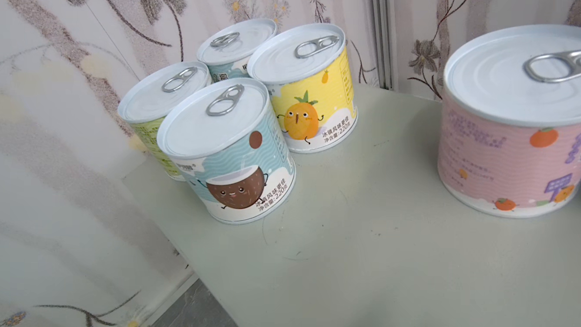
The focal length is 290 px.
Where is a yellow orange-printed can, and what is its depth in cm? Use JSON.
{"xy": [300, 62], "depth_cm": 20.5}
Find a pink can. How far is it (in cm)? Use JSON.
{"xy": [542, 86], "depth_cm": 13.0}
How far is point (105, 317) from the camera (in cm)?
55.3
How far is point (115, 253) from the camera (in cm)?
52.9
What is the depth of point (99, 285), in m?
0.527
